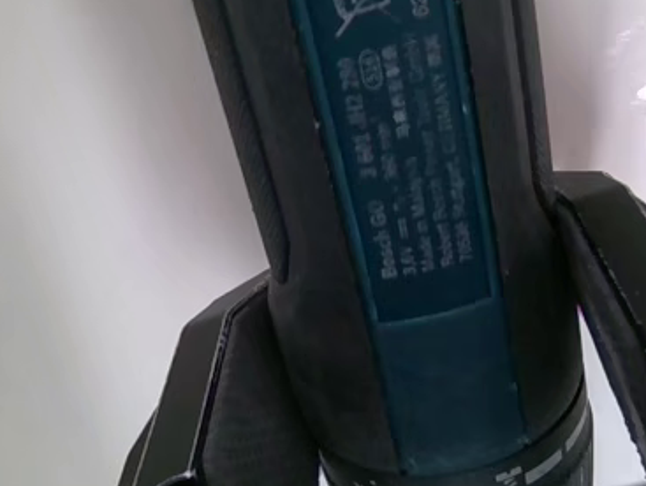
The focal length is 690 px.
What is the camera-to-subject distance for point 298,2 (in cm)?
5.9

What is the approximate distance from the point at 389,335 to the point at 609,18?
0.181ft

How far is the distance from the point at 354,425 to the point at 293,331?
0.01m

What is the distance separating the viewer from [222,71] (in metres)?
0.06

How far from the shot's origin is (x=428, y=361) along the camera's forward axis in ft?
0.24

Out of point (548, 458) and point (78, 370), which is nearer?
point (548, 458)

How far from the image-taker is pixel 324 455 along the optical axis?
0.09 meters

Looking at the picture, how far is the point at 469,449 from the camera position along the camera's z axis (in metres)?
0.08

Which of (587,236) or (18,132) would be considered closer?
(587,236)

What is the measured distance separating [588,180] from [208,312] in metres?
0.05

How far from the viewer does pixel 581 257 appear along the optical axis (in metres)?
0.07

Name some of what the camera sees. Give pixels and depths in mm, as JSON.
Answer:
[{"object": "screwdriver", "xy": [382, 55], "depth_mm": 61}]

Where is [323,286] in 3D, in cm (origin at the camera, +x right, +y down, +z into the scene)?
(0.0, 0.4, 7.1)

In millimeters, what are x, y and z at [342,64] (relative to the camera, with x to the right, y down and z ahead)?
(2, -16, 61)

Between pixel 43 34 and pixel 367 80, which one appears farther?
pixel 43 34

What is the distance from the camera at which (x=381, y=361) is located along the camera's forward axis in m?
0.07

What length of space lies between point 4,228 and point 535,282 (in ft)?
0.26

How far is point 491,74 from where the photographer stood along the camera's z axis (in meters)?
0.06
